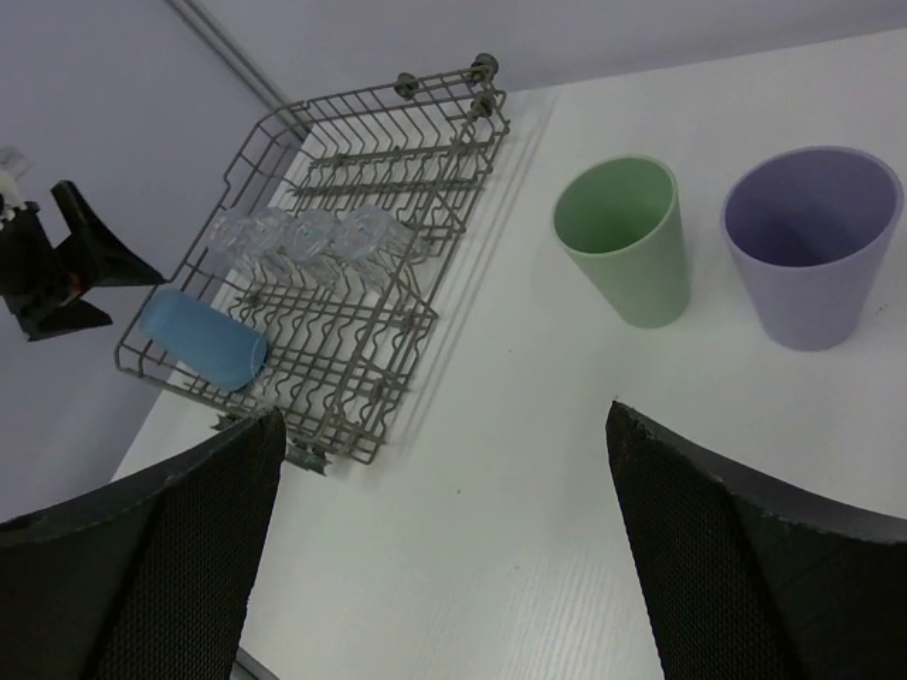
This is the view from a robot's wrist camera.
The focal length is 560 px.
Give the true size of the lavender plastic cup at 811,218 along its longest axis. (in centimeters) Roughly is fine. Somewhere around 13cm.
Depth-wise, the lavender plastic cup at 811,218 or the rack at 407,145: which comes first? The nearer one is the lavender plastic cup.
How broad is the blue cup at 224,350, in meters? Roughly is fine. Best guess: 0.07m.
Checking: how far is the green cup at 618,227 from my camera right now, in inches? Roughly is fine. 18in, roughly.
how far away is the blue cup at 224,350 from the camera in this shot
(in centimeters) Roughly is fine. Roughly 65cm.
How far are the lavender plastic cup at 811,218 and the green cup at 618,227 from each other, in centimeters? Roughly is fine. ~13cm
